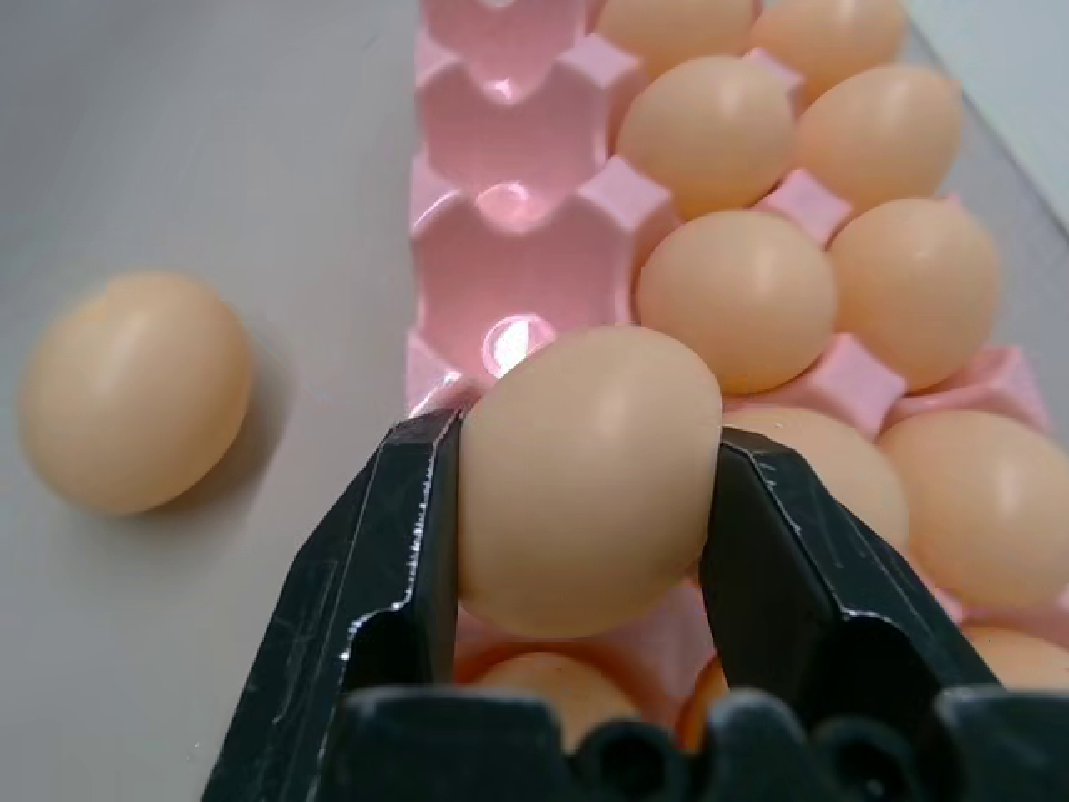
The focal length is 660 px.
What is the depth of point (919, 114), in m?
0.162
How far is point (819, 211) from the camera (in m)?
0.159
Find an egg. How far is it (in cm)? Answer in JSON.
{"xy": [588, 450], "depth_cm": 8.2}
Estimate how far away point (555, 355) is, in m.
0.092
